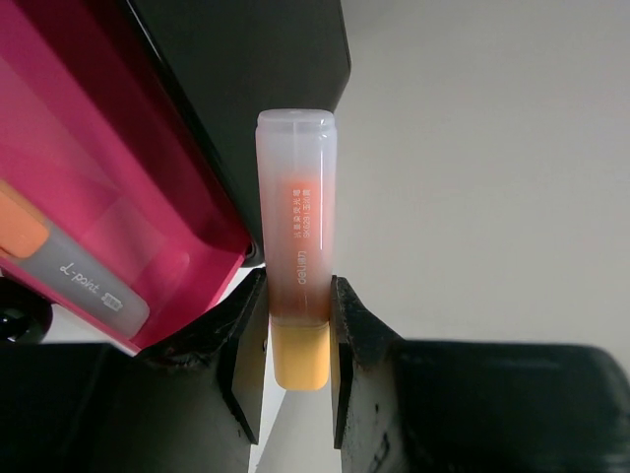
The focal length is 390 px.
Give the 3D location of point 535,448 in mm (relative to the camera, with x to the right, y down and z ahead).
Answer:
(17, 16, 29)

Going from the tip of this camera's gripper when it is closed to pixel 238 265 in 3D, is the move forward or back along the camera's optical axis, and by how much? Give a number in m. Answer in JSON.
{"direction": "forward", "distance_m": 0.083}

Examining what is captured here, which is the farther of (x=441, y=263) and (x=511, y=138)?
(x=441, y=263)

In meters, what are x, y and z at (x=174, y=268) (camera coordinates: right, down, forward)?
(-0.080, 0.016, 0.219)

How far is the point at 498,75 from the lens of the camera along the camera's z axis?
341 mm

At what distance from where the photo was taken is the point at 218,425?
0.068m

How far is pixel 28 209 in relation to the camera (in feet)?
0.437

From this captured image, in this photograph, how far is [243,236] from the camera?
0.736 ft

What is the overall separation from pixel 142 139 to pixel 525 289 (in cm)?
51.8

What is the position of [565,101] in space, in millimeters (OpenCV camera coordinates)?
(221, -122, 338)

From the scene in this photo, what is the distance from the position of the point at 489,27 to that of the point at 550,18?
4.3cm

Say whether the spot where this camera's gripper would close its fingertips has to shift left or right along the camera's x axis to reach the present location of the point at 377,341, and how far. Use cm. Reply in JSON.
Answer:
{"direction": "right", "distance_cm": 1.9}

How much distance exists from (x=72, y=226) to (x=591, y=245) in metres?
0.501

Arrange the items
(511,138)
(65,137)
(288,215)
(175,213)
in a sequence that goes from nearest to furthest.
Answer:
(288,215) → (65,137) → (175,213) → (511,138)

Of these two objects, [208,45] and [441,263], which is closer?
[208,45]

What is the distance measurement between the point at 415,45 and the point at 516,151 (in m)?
0.146

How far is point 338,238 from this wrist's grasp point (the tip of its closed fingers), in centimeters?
44.5

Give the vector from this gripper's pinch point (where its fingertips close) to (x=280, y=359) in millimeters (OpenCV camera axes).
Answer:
(-8, 31, 6)

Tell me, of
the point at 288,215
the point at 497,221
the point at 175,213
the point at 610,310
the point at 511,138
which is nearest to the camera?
the point at 288,215

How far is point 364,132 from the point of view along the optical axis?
17.15 inches

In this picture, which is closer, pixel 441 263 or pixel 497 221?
pixel 497 221

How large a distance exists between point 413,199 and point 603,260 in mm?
229

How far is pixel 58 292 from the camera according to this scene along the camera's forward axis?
14.4cm

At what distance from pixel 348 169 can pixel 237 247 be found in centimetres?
28.4

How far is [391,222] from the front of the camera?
20.67 inches

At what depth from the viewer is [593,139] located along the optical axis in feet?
1.156

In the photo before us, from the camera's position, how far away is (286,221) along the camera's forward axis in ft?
0.409
